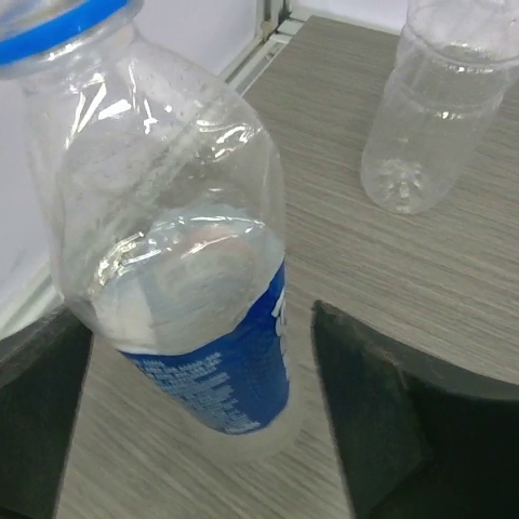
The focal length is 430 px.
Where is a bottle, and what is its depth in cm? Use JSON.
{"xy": [464, 51], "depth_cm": 20.6}
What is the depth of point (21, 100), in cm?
27.3
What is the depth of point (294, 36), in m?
0.438
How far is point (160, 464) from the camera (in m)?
0.233
